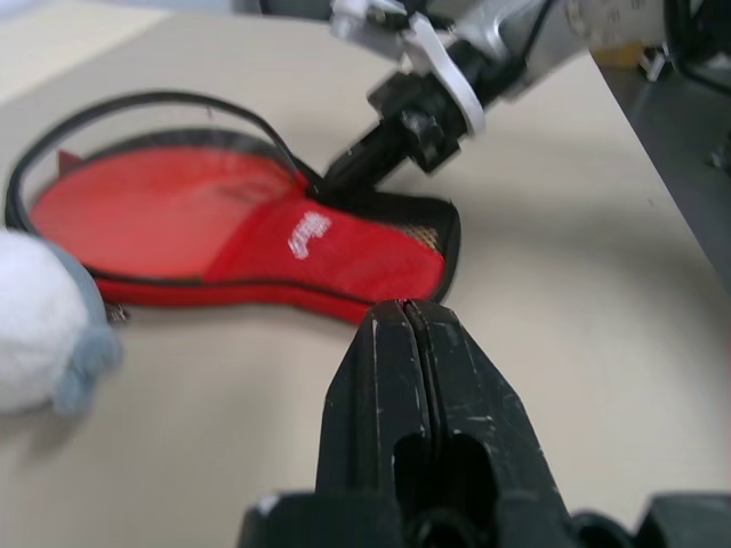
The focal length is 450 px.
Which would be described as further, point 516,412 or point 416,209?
point 416,209

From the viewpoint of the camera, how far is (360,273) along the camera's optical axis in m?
0.246

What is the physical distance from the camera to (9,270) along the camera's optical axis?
0.542ft

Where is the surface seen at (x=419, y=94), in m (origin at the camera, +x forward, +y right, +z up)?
(0.256, 0.031, 0.105)

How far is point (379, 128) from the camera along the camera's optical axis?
27.8 centimetres

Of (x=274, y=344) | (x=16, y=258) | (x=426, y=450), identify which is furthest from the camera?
(x=274, y=344)

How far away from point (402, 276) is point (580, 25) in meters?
0.174

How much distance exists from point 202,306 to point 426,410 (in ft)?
0.689

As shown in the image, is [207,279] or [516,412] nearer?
[516,412]

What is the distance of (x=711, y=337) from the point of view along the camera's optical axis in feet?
0.824

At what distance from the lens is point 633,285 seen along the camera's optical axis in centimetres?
28.2

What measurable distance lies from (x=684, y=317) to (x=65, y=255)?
327 millimetres

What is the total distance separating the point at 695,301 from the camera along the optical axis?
27.2 centimetres

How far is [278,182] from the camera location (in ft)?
0.993

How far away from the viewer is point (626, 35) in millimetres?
246

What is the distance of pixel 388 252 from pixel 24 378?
17.7 cm

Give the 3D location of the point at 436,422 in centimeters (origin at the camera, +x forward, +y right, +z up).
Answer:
(6.1, 1.0, -2.0)

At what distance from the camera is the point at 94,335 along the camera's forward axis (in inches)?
7.21

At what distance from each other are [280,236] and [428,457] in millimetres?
219

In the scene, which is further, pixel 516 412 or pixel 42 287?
pixel 42 287

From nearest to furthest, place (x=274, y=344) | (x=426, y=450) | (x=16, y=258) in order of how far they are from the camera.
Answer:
1. (x=426, y=450)
2. (x=16, y=258)
3. (x=274, y=344)

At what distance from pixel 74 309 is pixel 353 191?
0.176 meters

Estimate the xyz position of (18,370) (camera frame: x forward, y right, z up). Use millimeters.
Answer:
(167, -131, -35)
